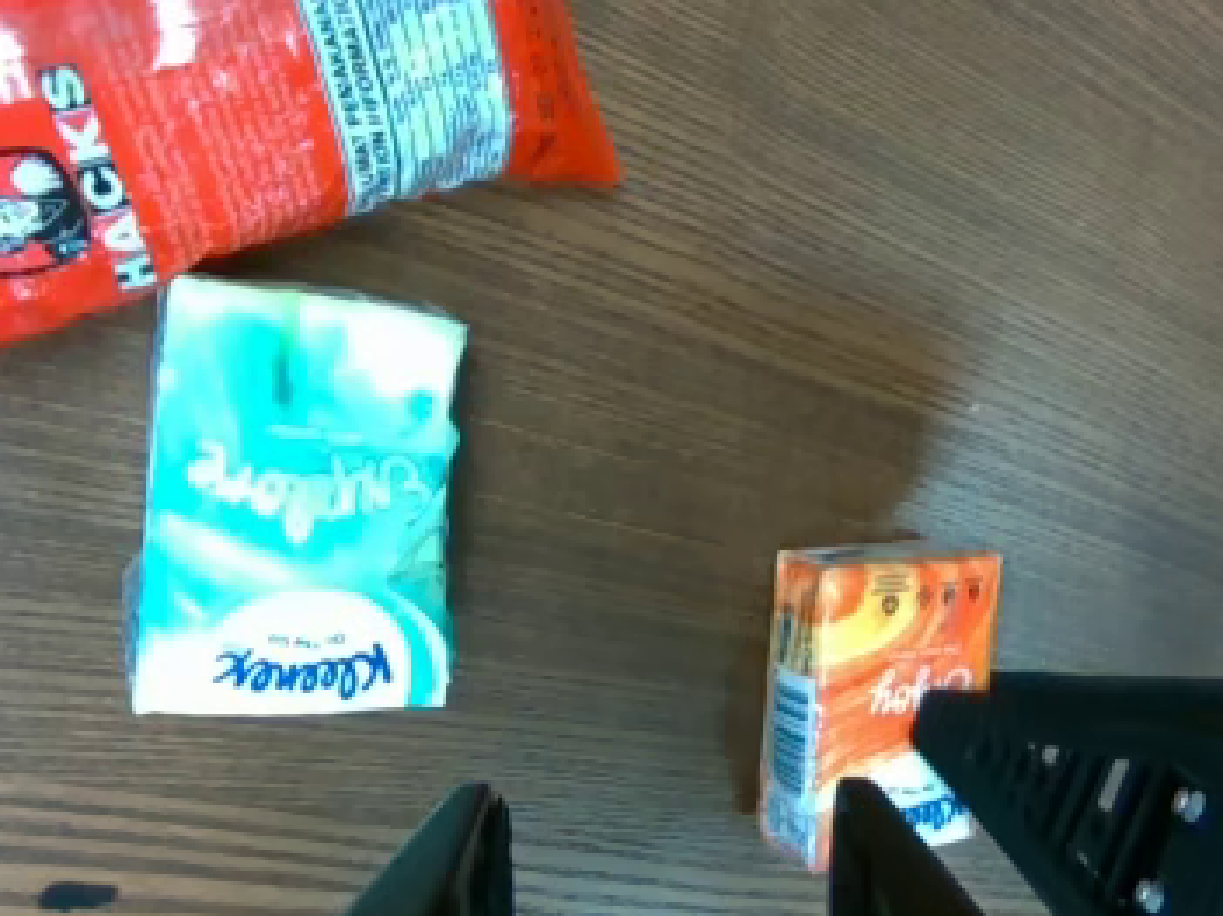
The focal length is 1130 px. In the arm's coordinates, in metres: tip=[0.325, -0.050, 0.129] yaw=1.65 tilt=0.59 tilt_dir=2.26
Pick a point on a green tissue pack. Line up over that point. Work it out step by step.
Green tissue pack: pixel (297, 492)
Spot straight below the gripper: (349, 561)
Gap right in the image ≈ -0.008 m
Gap up in the image ≈ 0.013 m
Image right, in the arm's axes = (cos(yaw), sin(yaw)) = (cos(1.65), sin(1.65)) = (-0.079, 0.997)
Image up, in the arm's axes = (-sin(yaw), cos(yaw)) = (-0.997, -0.079)
Move = gap right * image right + gap up * image up = -0.008 * (-0.079, 0.997) + 0.013 * (-0.997, -0.079) = (-0.012, -0.009) m
New position = tip + move = (0.325, -0.050) + (-0.012, -0.009) = (0.313, -0.059) m
Distance to move = sqrt((-0.012)^2 + (-0.009)^2) = 0.015 m
Lined up before moving (within 0.02 m)? 0.015 < 0.02, so yes
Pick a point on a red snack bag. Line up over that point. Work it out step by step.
Red snack bag: pixel (78, 53)
Spot straight below the gripper: (349, 561)
Gap right in the image ≈ -0.038 m
Gap up in the image ≈ 0.079 m
Image right, in the arm's axes = (cos(yaw), sin(yaw)) = (cos(1.65), sin(1.65)) = (-0.079, 0.997)
Image up, in the arm's axes = (-sin(yaw), cos(yaw)) = (-0.997, -0.079)
Move = gap right * image right + gap up * image up = -0.038 * (-0.079, 0.997) + 0.079 * (-0.997, -0.079) = (-0.076, -0.044) m
New position = tip + move = (0.325, -0.050) + (-0.076, -0.044) = (0.249, -0.094) m
Distance to move = sqrt((-0.076)^2 + (-0.044)^2) = 0.088 m
Lined up before moving (within 0.02 m)? 0.088 >= 0.02, so no
